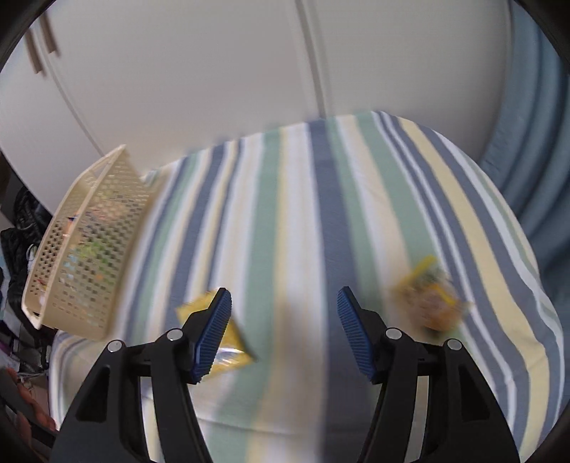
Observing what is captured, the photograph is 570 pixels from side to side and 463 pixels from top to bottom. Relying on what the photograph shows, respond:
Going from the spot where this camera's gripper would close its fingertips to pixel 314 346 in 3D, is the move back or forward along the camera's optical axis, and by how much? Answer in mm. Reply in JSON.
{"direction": "forward", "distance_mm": 25}

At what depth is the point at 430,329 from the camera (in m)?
0.134

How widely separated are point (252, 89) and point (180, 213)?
213 millimetres

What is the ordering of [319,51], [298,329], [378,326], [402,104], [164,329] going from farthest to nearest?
[402,104] → [319,51] → [164,329] → [298,329] → [378,326]

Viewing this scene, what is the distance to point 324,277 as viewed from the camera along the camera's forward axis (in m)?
0.185

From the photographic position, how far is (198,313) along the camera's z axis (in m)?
0.088

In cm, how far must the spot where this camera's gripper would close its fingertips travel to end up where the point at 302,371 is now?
7.0

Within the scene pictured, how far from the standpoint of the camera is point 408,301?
15.2 cm

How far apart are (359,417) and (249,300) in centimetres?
13.8

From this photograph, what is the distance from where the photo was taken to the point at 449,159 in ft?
0.748

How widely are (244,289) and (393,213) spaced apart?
0.165 metres

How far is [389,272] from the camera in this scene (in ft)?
0.566

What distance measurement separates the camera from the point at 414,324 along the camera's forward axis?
141 millimetres

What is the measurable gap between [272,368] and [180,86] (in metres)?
0.384

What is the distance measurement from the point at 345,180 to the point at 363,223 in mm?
64

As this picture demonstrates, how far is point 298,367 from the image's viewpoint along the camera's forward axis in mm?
147

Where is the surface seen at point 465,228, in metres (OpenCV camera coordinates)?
(0.190, -0.007, 0.172)

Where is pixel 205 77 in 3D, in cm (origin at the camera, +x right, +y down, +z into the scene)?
(-11.8, -23.7, 25.1)

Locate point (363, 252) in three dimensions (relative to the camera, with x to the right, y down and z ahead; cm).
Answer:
(7.2, 1.6, 18.9)

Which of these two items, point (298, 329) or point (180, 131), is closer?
point (298, 329)

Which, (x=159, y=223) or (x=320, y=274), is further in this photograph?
(x=159, y=223)

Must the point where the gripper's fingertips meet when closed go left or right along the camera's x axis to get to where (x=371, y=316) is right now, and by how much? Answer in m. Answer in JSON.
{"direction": "right", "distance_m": 0.036}

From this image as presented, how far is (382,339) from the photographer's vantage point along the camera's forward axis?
71 millimetres

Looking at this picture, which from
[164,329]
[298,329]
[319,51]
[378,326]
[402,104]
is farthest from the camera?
[402,104]

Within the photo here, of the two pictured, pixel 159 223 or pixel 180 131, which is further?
pixel 180 131

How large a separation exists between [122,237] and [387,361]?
0.330 m

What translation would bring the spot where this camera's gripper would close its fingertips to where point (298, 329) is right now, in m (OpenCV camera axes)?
(0.011, 0.039, 0.035)
